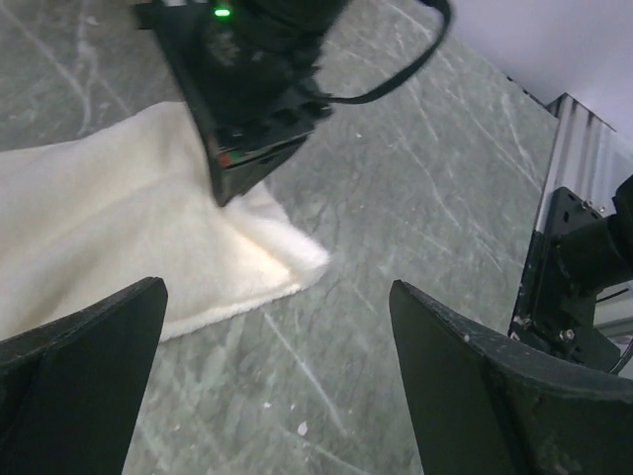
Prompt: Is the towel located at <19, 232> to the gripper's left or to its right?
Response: left

